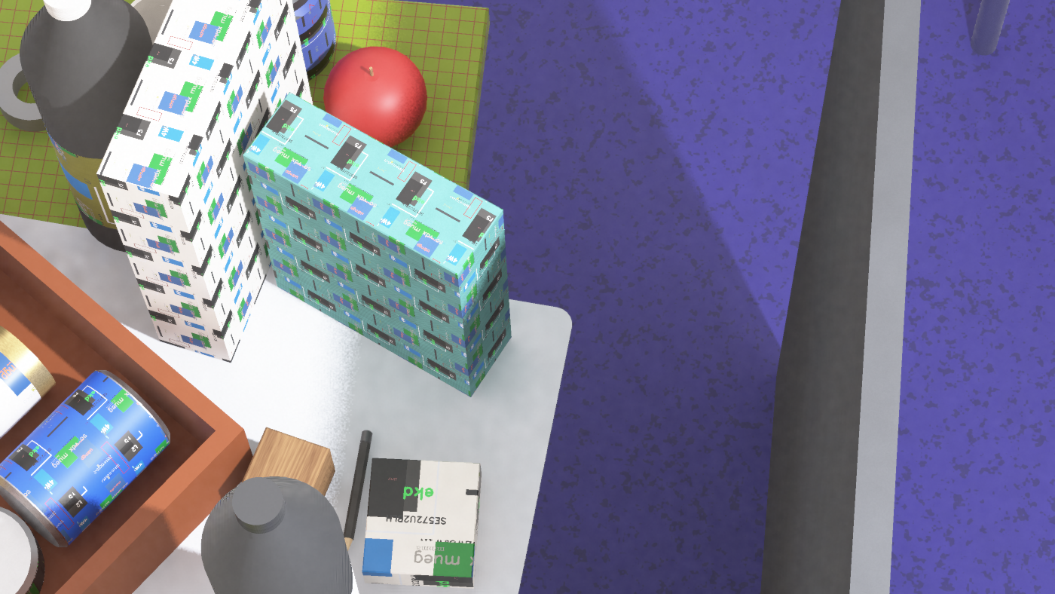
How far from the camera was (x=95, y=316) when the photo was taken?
1878mm

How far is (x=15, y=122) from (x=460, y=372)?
16.08 inches

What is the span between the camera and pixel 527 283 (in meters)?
2.752

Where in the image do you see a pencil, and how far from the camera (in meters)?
[357, 487], 1.894 meters

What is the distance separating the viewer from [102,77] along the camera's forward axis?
5.766 ft

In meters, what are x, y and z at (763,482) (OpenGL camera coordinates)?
(0.236, -0.185, -2.659)

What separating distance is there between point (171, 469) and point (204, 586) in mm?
90

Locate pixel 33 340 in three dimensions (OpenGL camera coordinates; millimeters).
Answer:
(-362, -32, -1950)

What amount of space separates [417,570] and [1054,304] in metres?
1.092

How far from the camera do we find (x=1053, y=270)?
274.6 centimetres

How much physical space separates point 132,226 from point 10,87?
1.020ft

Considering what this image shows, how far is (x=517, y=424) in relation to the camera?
1.919 metres

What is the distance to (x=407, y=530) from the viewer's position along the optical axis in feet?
6.102

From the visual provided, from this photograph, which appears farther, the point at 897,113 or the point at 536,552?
the point at 536,552

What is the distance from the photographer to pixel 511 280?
275.4 centimetres

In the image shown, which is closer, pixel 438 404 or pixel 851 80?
pixel 851 80

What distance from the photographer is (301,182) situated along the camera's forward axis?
5.772ft

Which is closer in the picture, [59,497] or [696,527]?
[59,497]
